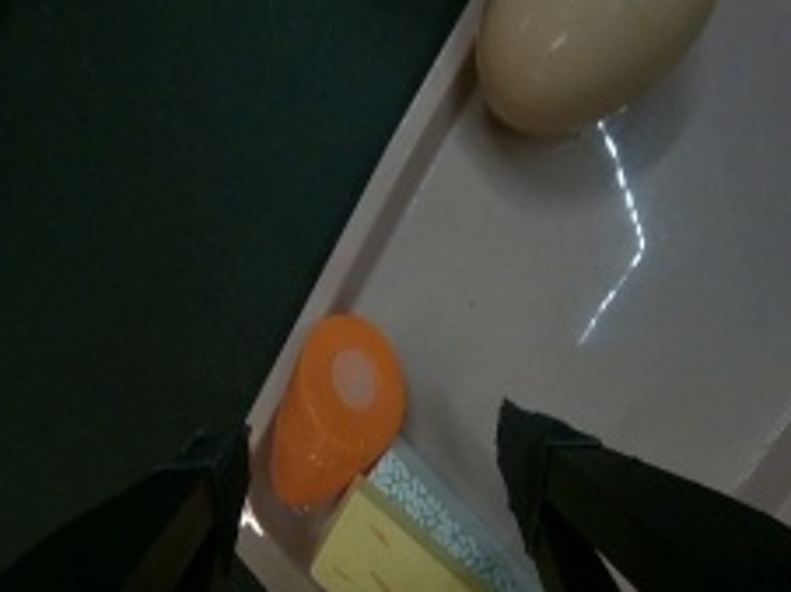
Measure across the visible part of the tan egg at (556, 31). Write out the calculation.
Real size ≈ 5.8 cm
Opposite edges: (477, 31), (698, 31)
Size in pixels = 698 - 477 = 221 px
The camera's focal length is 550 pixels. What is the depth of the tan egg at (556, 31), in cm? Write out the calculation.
Depth = focal length · real size / size in pixels = 550 · 5.8 / 221 = 14.4 cm
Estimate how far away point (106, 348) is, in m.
0.217
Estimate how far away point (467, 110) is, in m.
0.190
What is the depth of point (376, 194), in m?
0.186
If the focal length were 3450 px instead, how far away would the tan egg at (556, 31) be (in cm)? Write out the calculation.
Depth = focal length · real size / size in pixels = 3450 · 5.8 / 221 = 90.5 cm
